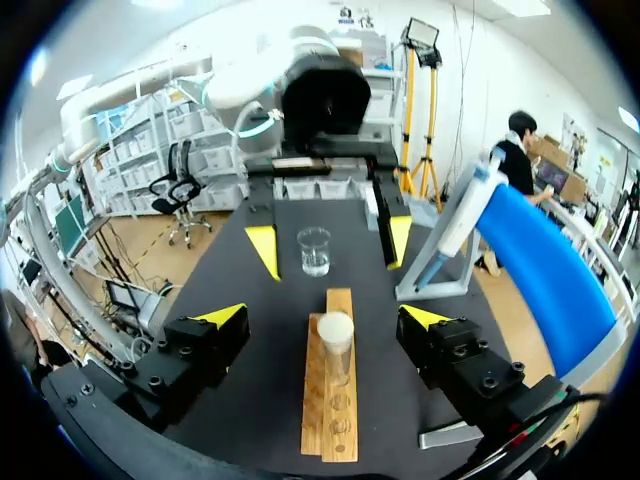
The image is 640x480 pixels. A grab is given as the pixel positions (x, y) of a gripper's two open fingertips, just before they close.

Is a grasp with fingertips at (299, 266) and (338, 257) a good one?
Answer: No

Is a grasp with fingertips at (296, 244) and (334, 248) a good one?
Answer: Yes

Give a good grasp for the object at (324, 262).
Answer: [[294, 250], [335, 247]]

